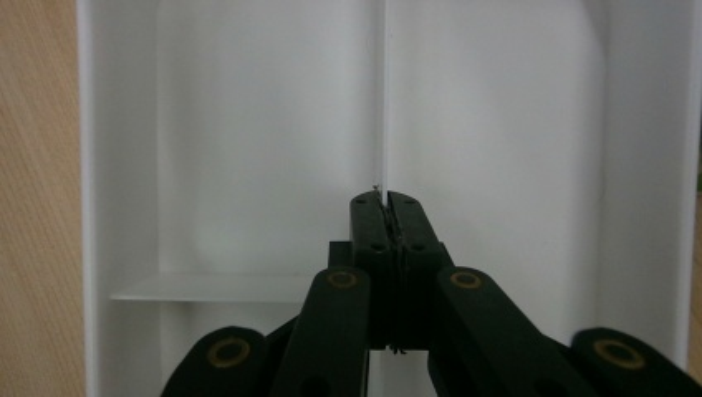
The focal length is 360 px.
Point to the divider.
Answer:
(384,124)

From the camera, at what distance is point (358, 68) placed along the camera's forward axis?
0.133m

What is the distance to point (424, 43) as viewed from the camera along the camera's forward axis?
0.134 m

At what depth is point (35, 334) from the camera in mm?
133

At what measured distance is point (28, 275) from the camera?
0.439ft

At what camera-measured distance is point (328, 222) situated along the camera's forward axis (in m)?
0.141

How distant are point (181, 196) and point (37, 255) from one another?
5.7 cm

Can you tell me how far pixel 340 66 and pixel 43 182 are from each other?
120 mm

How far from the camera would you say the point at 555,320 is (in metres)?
0.141

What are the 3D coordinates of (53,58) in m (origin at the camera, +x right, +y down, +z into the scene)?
(-0.114, -0.054, 0.137)

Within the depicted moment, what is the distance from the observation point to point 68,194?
0.135 metres

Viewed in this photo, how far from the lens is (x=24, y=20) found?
13.7cm

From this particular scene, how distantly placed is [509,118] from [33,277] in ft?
0.621

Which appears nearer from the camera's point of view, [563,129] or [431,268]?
[431,268]

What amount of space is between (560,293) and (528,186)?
0.146 ft

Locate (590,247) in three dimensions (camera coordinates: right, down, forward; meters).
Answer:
(0.095, 0.020, 0.142)

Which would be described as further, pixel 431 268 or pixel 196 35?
pixel 196 35
